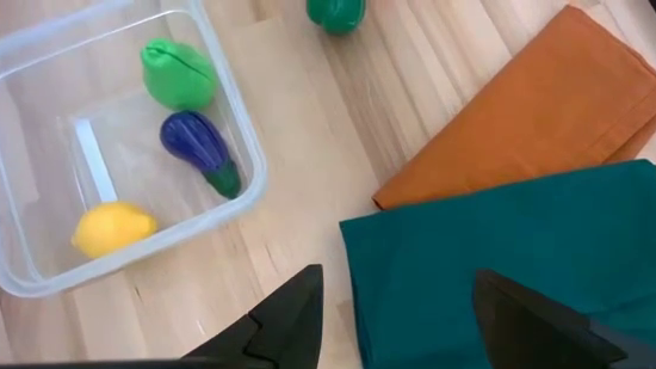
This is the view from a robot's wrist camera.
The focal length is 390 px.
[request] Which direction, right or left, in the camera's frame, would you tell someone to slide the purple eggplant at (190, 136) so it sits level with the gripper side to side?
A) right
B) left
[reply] A) right
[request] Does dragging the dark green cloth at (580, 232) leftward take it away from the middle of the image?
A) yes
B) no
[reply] B) no
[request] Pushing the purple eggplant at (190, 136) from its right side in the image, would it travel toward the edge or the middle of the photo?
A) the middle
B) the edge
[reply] B) the edge
